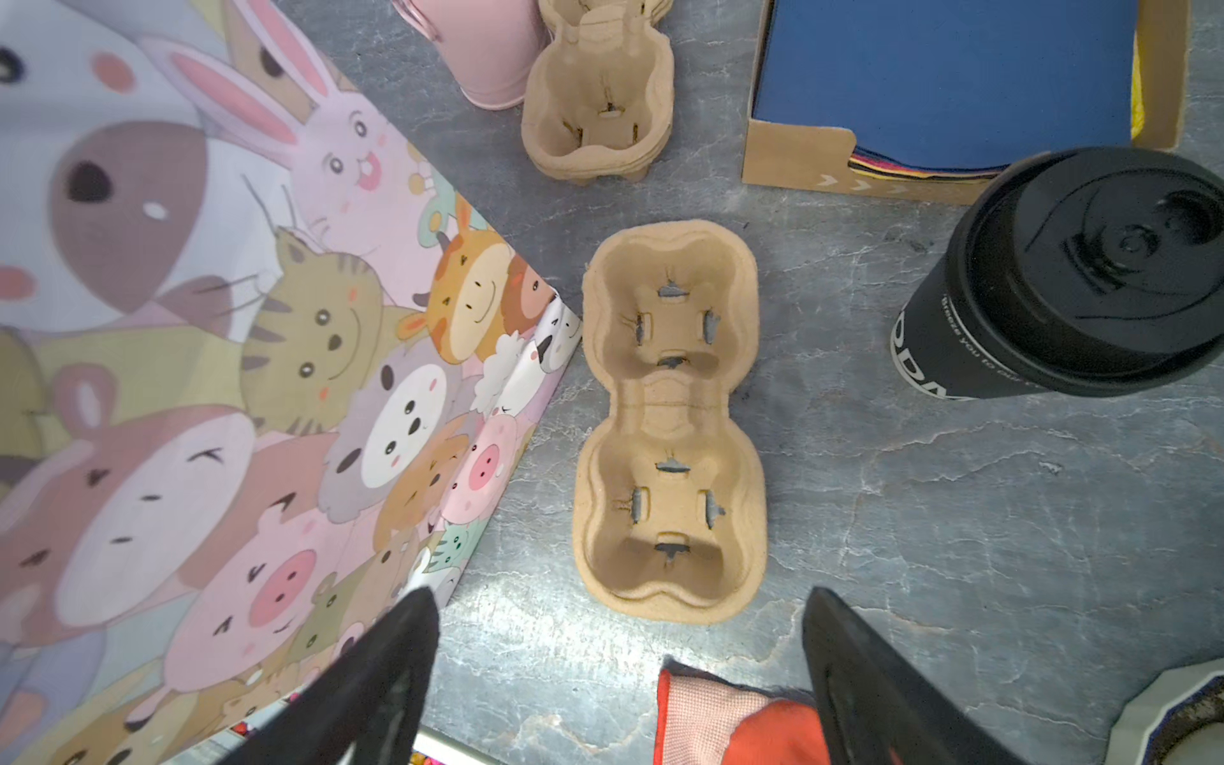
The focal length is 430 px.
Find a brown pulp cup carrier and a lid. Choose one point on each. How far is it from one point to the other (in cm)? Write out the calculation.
Brown pulp cup carrier: at (669, 495), depth ≈ 27.7 cm
Lid: at (1119, 216), depth ≈ 14.8 cm
Difference across the image ≈ 18.8 cm
Depth difference = 27.7 − 14.8 = 12.9 cm
Straight-line distance = √(difference across the image² + depth difference²) = √(18.8² + 12.9²) = 22.8 cm
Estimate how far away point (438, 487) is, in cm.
22.4
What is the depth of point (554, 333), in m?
0.274
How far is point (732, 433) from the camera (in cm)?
23.9
